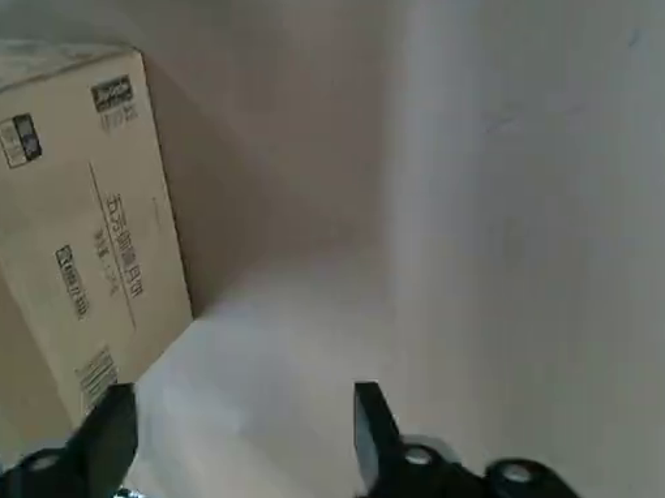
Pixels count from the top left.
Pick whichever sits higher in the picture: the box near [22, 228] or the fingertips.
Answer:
The box near [22, 228].
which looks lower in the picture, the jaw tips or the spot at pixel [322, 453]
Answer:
The spot at pixel [322, 453].
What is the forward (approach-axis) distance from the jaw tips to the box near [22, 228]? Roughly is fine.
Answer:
0.24 meters.
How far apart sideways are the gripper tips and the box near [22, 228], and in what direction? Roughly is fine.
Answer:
Left by 0.19 meters.
